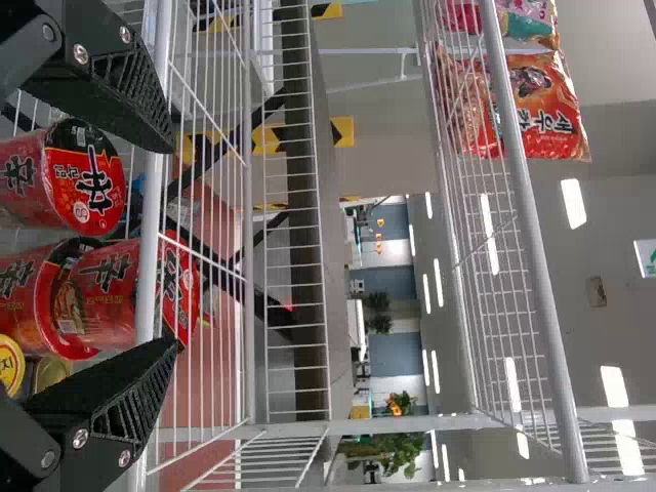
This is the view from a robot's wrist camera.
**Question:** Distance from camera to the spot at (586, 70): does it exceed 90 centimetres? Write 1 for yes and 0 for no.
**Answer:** 1

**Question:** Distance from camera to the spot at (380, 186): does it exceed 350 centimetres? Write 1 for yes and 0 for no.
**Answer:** 0

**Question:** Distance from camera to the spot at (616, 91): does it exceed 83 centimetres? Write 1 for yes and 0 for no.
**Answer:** 1

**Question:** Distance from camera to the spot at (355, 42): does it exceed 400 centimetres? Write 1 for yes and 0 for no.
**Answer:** 0

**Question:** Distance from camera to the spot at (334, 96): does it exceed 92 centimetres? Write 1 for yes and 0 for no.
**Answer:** 1

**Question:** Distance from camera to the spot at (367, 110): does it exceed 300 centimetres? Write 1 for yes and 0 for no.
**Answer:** 0

